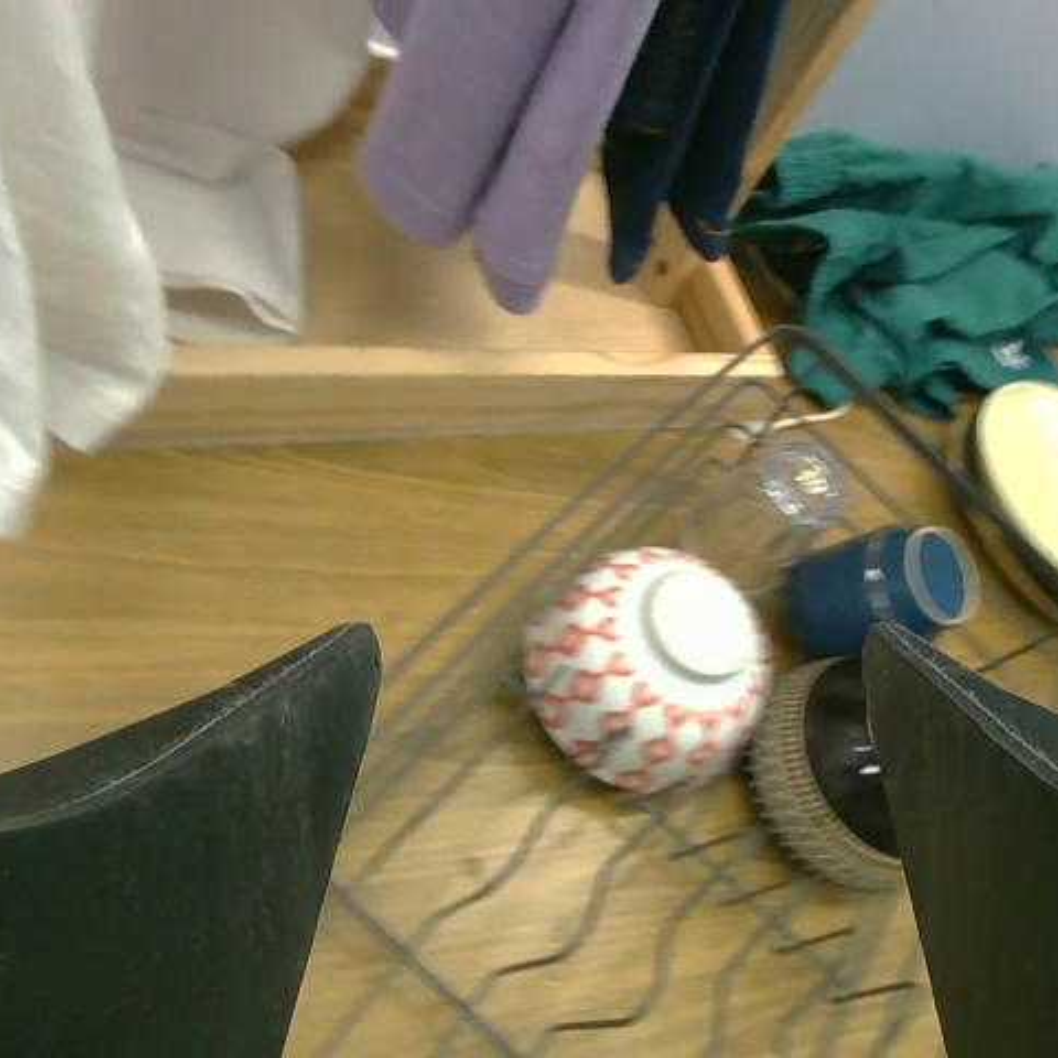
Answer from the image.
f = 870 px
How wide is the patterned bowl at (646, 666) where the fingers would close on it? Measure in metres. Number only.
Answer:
0.102
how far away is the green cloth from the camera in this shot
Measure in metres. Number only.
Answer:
0.644
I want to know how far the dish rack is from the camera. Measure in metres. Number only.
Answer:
0.353
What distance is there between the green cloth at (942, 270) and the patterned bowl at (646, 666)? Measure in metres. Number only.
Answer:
0.444
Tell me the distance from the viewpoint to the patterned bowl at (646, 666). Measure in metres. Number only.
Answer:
0.352
